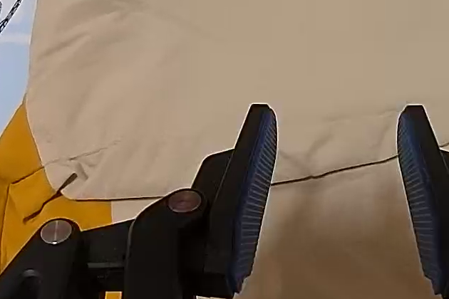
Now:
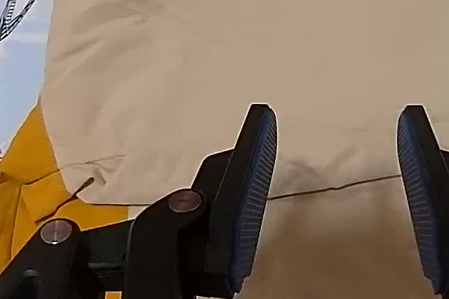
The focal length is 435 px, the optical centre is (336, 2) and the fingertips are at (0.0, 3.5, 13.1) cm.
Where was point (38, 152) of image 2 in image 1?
[23, 151]
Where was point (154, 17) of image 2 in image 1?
[134, 12]
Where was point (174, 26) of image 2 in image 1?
[156, 20]
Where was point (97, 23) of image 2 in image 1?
[78, 21]
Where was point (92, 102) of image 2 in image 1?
[75, 99]
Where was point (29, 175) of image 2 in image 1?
[15, 174]
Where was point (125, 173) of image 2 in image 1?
[107, 167]
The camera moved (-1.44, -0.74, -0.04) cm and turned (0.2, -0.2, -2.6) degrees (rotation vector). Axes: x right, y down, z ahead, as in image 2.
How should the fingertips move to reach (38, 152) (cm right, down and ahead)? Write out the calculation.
Same point in image 1: (23, 151)
Lens distortion: too large to triangulate
Depth ≈ 21.0 cm
Right of the camera ≈ -18.3 cm
Down from the camera ≈ 9.2 cm
From the fingertips = (right, down, depth) - fingertips = (-18.3, 9.2, 21.0) - (0.0, 3.5, 13.1) = (-18.3, 5.7, 7.9) cm
Between the fingers? no
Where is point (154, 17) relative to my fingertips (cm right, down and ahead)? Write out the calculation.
Same point in image 1: (134, 12)
Lens distortion: too large to triangulate
Depth ≈ 26.6 cm
Right of the camera ≈ -11.9 cm
Down from the camera ≈ 1.0 cm
From the fingertips = (right, down, depth) - fingertips = (-11.9, 1.0, 26.6) - (0.0, 3.5, 13.1) = (-11.9, -2.5, 13.5) cm
Between the fingers? no
